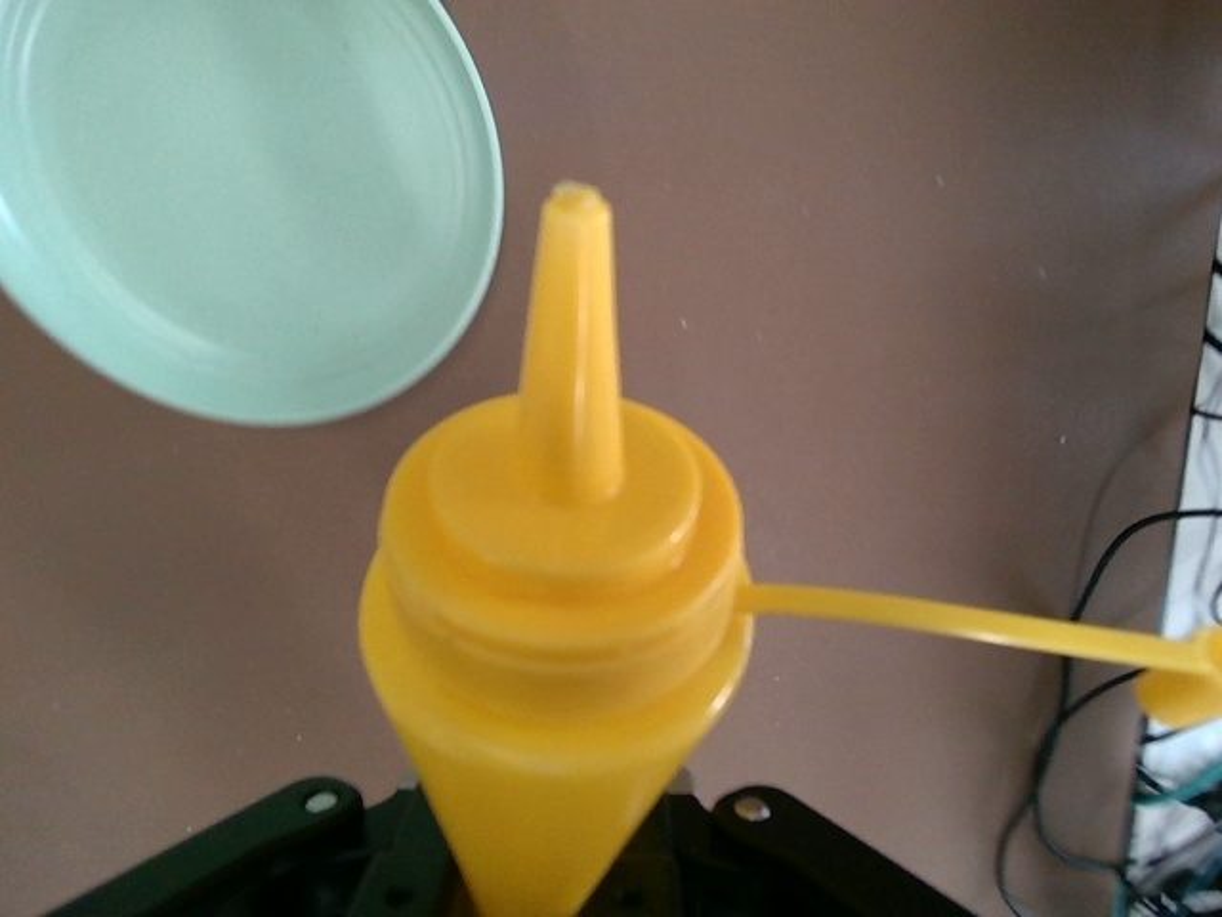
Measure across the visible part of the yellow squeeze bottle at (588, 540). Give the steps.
True size ≈ 5.5 cm
Endpoints: (362, 642), (728, 477)
Apparent size = √((728 - 362)² + (642 - 477)²) = 401 px
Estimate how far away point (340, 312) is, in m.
0.314
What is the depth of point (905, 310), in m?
0.350
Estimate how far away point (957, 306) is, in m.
0.352
